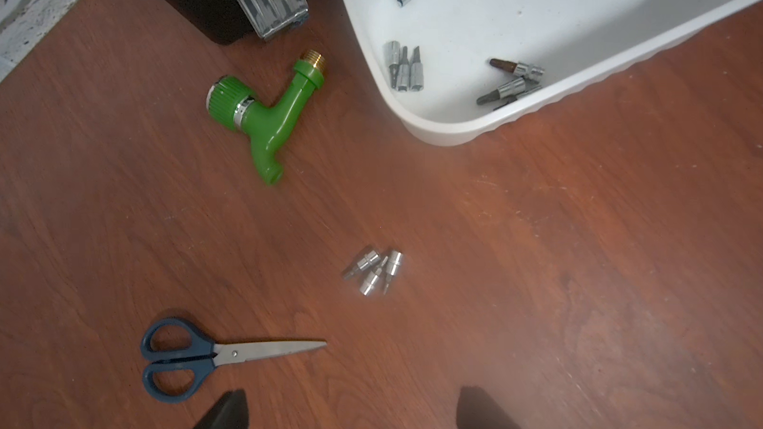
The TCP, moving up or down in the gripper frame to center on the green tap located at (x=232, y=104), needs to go 5 cm up.
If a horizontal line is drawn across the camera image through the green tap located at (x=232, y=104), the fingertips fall below it.
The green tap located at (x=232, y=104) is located 24 cm from the end effector's fingertips.
